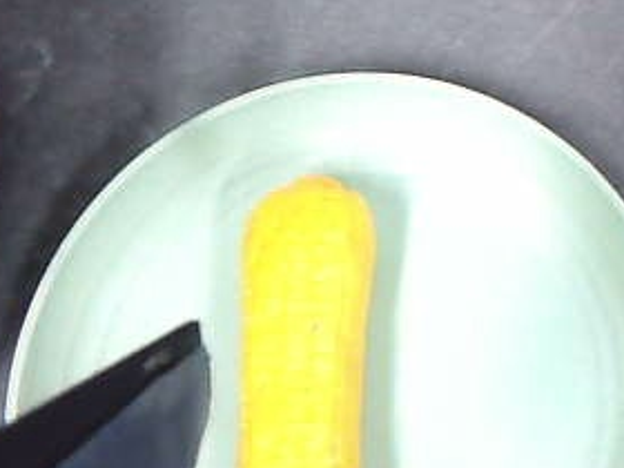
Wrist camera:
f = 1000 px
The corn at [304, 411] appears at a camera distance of 29.1 cm.
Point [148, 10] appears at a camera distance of 37.2 cm.
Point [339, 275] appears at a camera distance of 30.0 cm.
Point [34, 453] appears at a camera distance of 9.9 cm.
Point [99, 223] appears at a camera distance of 33.0 cm.
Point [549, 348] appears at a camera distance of 31.7 cm.
